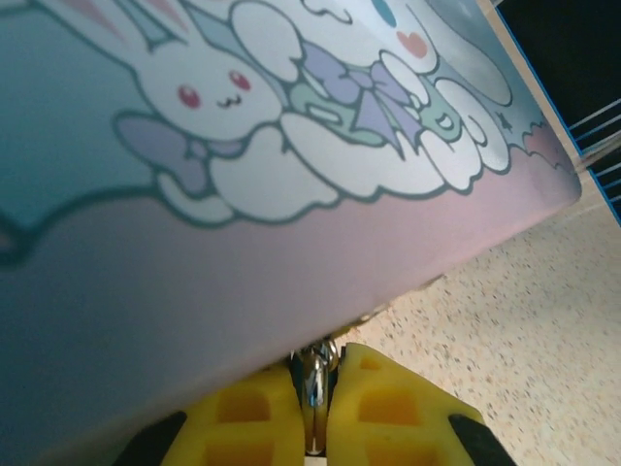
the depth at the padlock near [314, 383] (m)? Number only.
0.071
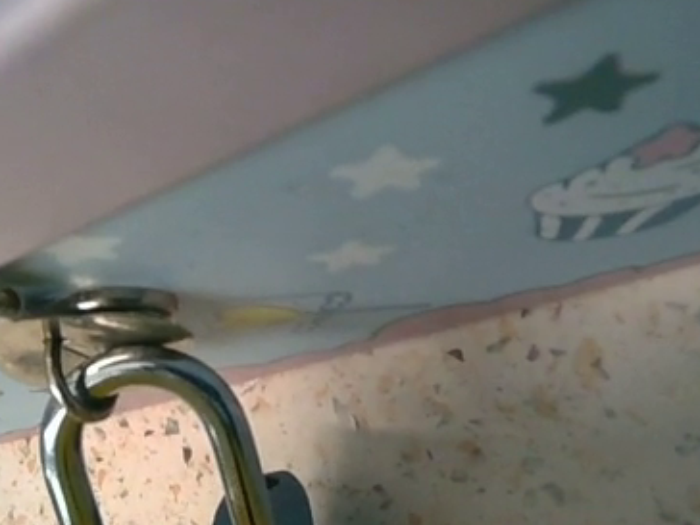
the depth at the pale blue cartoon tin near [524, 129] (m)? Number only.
0.055
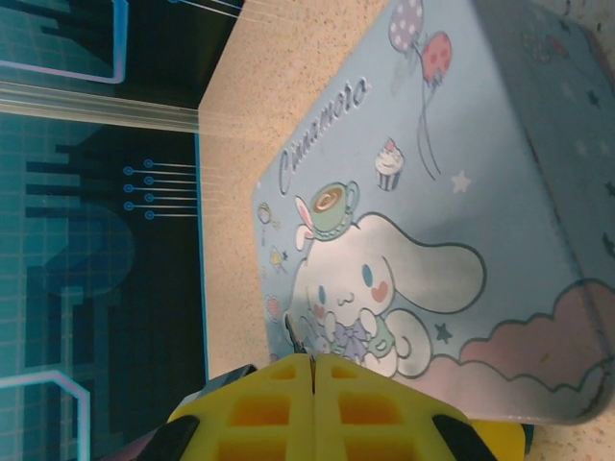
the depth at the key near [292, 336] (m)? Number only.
0.187
